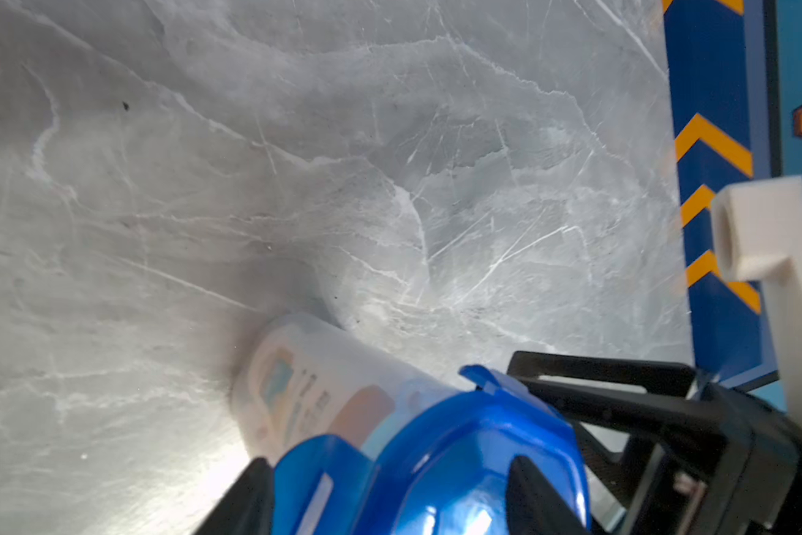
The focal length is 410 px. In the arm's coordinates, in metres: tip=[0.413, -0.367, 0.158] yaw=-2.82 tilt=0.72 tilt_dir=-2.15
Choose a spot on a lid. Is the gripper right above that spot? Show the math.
Lid: pixel (422, 508)
Spot straight below the gripper: (393, 478)
Offset right in the image ≈ 0.003 m
Offset up in the image ≈ -0.004 m
Image right, in the arm's axes = (cos(yaw), sin(yaw)) = (cos(-2.82), sin(-2.82)) = (-0.949, -0.316)
Image up, in the arm's axes = (-sin(yaw), cos(yaw)) = (0.316, -0.949)
Move = offset right × image right + offset up × image up = 0.003 × (-0.949, -0.316) + (-0.004) × (0.316, -0.949) = (-0.004, 0.003) m
Target = tip + move = (0.413, -0.367) + (-0.004, 0.003) = (0.409, -0.364) m
Length of the move = √((-0.004)² + 0.003²) = 0.005 m
Lined up (within 0.02 m)? 0.005 < 0.02, so yes
